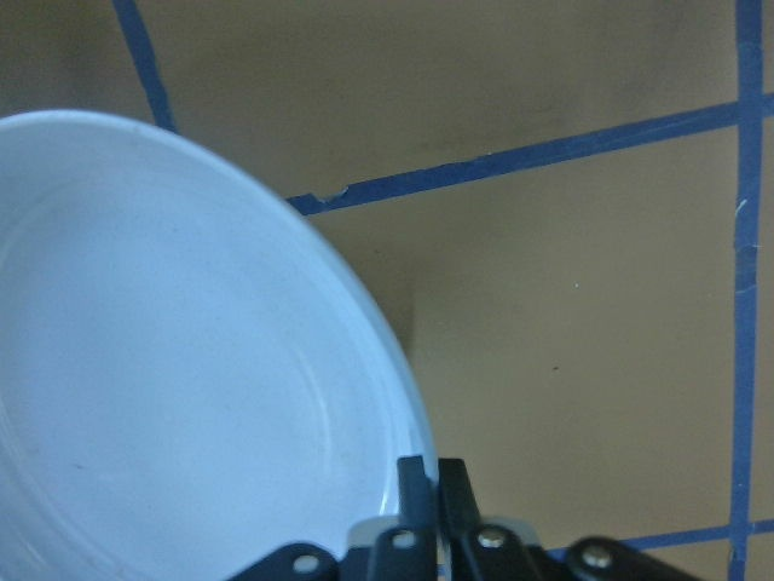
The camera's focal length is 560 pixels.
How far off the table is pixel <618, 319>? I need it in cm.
Its height is 0.0 cm.

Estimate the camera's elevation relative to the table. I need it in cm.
The camera is at 25.2 cm.

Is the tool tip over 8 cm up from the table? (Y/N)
Y.

